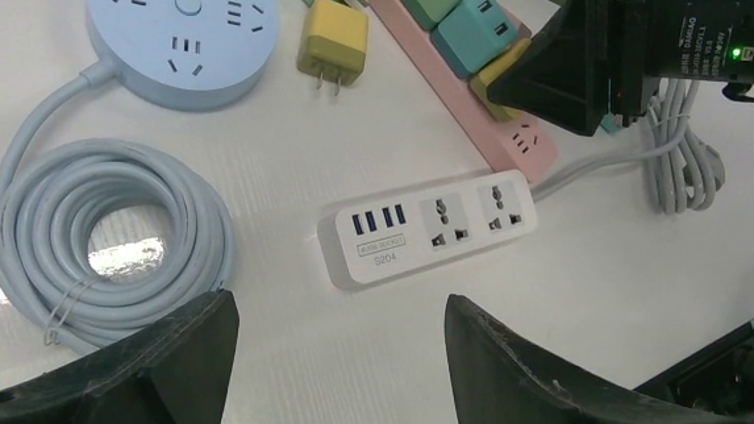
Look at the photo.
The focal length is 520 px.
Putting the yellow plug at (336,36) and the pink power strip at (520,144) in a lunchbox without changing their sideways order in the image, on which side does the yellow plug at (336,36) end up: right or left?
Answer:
left
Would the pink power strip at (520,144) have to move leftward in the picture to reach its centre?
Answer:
yes
